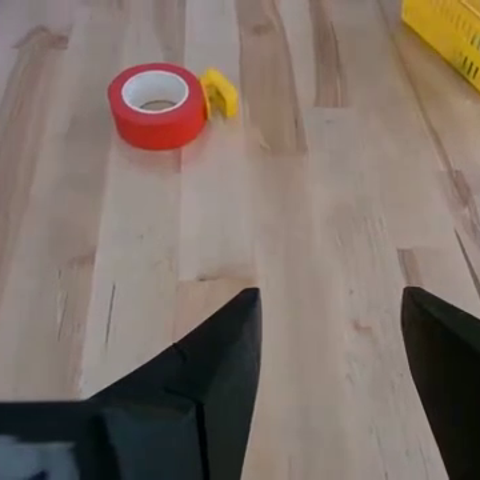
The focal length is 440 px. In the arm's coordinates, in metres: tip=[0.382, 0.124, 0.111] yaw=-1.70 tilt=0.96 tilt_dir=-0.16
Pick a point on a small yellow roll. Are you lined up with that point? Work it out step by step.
Small yellow roll: pixel (220, 94)
Going straight down, the gripper lands at: (308, 420)
Gap right in the image ~ -0.063 m
Gap up in the image ~ 0.211 m
Image right, in the arm's axes = (cos(yaw), sin(yaw)) = (cos(-1.70), sin(-1.70)) = (-0.129, -0.992)
Image up, in the arm's axes = (-sin(yaw), cos(yaw)) = (0.992, -0.129)
Move = gap right * image right + gap up * image up = -0.063 * (-0.129, -0.992) + 0.211 * (0.992, -0.129) = (0.217, 0.035) m
Target = tip + move = (0.382, 0.124) + (0.217, 0.035) = (0.599, 0.159) m
Distance to move = sqrt(0.217**2 + 0.035**2) = 0.220 m
Lined up (within 0.02 m)? 0.220 >= 0.02, so no
